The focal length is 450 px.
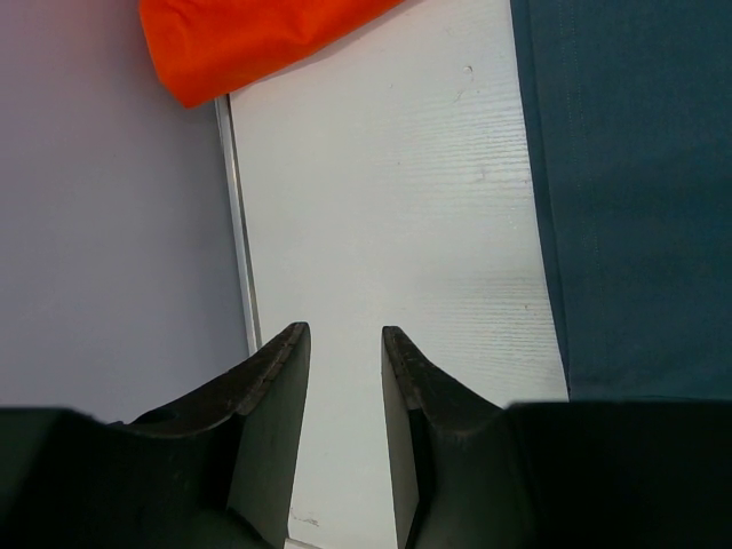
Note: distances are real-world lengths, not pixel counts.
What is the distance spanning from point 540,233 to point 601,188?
0.042 m

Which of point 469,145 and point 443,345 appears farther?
point 443,345

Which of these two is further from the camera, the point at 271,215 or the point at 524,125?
the point at 271,215

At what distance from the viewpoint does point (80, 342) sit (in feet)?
1.032

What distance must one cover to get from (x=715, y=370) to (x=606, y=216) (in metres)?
0.103

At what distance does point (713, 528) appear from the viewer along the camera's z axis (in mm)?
29

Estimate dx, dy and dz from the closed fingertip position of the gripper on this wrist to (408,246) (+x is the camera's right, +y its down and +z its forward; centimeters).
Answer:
(3.9, -4.2, 16.8)

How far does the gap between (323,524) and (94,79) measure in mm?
415

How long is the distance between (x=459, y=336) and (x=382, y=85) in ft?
0.593

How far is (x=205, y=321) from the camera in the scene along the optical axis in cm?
41.4

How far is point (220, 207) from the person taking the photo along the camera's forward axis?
0.394 metres

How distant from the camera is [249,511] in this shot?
0.251ft

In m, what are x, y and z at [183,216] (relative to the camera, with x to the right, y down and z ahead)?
(-0.156, -0.057, 0.390)

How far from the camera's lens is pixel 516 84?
0.265m

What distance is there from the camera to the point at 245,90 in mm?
353

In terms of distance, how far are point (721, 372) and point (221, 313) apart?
383mm

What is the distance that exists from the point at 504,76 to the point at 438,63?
4.3 centimetres

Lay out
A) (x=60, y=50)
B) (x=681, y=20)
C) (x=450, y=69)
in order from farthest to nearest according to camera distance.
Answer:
1. (x=60, y=50)
2. (x=450, y=69)
3. (x=681, y=20)

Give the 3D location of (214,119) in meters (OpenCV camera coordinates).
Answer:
(-0.125, -0.139, 0.379)

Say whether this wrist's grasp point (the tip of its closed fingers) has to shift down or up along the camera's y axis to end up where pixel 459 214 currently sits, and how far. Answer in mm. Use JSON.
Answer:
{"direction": "up", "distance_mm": 62}

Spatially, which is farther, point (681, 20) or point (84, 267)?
point (84, 267)

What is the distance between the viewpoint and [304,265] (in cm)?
36.2

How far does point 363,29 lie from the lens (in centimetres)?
30.0

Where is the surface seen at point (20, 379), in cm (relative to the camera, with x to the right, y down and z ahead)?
(-21.7, 6.2, 28.0)

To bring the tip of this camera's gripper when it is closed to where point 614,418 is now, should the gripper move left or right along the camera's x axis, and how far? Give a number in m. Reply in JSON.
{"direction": "right", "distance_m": 0.025}

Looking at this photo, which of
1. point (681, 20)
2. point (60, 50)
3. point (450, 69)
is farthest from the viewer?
point (60, 50)

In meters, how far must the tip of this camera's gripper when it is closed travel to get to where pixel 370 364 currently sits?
0.209
